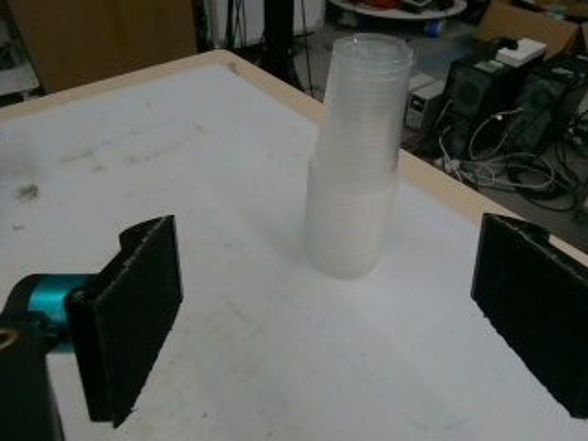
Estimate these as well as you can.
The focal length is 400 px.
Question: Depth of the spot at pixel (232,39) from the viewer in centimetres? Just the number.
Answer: 130.8

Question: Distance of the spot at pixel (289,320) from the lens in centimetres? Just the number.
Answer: 31.4

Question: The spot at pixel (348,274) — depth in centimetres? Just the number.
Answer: 34.1

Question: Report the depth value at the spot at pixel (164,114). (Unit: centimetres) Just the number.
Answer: 53.9

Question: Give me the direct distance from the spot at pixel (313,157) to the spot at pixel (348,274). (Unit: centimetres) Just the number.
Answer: 10.8

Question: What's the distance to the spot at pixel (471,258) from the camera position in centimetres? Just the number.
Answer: 36.9

